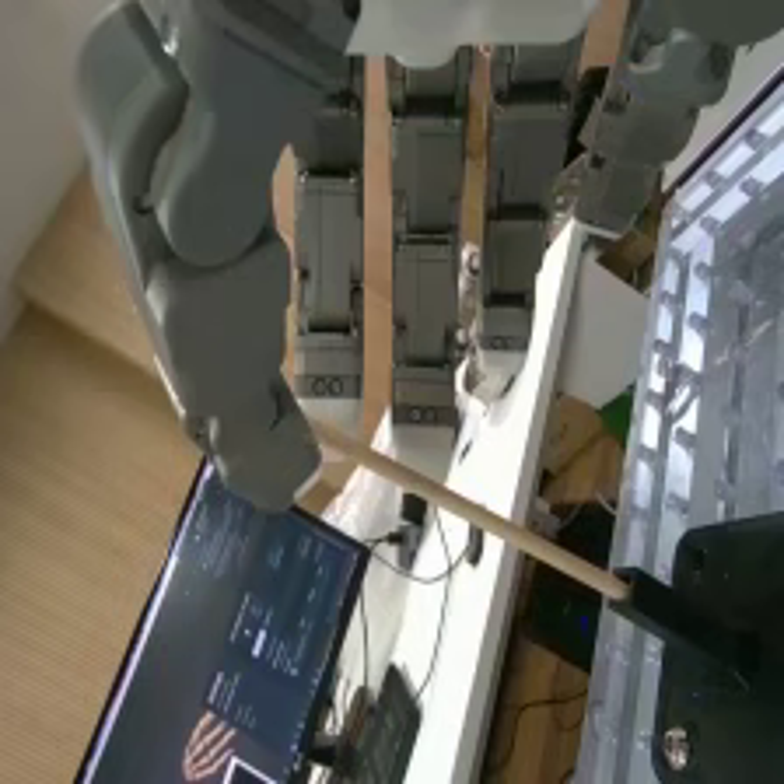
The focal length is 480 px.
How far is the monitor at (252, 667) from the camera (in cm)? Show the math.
True span ≈ 31.9 cm
Edges: (142, 623), (324, 696)
Span in the image = √((324 - 142)² + (696 - 623)²) = 196 px
Distance = focal length · true span / span in the image = 480 · 31.9 / 196 = 78.1 cm
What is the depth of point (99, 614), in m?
2.306
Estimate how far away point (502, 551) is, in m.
0.529
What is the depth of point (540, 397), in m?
0.589
